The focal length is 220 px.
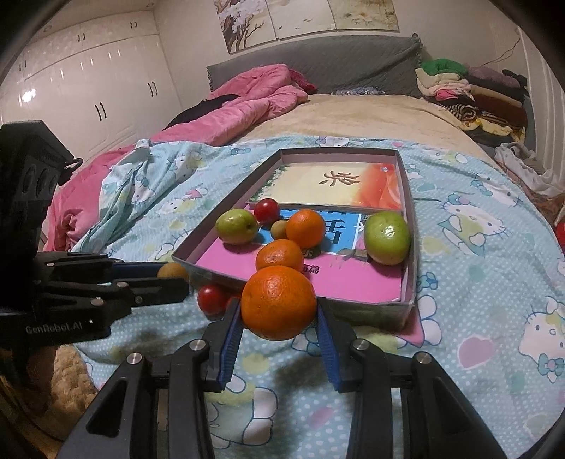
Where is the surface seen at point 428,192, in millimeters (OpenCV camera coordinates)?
(208, -76, 245)

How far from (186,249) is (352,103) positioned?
3.891ft

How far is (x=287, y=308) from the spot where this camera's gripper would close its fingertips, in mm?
33

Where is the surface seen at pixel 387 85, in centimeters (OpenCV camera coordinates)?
(90.9, -136.6, 128.8)

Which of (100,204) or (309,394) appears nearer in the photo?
(309,394)

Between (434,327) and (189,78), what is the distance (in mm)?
3077

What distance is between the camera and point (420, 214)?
0.712 ft

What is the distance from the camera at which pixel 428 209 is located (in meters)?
0.221

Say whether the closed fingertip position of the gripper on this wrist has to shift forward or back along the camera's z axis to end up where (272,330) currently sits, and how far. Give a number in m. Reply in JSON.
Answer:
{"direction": "back", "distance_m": 0.031}

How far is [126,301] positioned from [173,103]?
10.185 feet

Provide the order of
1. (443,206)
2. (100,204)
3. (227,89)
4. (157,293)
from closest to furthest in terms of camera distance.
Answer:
(157,293) < (443,206) < (100,204) < (227,89)

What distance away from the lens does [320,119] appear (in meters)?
0.688

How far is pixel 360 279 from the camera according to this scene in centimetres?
17.5

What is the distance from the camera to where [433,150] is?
0.337 metres

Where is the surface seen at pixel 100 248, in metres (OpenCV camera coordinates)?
(-0.341, 0.002, 0.307)

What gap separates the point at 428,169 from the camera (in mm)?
295

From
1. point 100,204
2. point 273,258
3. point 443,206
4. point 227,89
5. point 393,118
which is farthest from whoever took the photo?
point 227,89

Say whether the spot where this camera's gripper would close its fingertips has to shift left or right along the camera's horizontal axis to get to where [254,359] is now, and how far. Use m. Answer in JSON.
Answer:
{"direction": "left", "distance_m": 0.021}

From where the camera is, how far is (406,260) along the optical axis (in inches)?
6.45

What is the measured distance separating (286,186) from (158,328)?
0.248 meters

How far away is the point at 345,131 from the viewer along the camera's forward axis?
0.526 m

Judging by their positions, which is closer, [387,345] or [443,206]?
[387,345]

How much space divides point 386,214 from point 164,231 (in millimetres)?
299

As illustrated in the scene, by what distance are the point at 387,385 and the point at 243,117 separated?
0.878m

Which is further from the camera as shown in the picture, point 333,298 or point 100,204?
point 100,204

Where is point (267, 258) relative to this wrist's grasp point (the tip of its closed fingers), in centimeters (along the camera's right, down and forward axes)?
(-1.2, -2.7, 4.5)

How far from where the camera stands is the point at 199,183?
422 millimetres
